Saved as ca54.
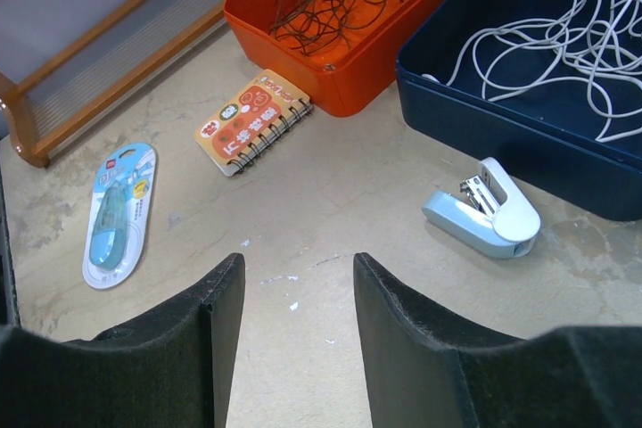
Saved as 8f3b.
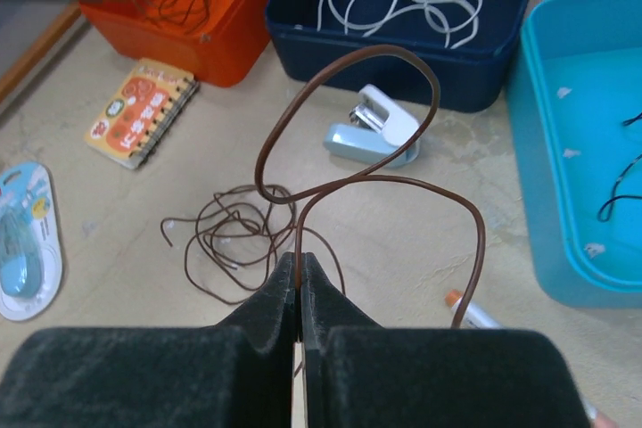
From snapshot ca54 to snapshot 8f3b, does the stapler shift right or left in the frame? left
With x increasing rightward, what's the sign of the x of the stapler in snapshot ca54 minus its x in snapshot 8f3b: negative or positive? positive
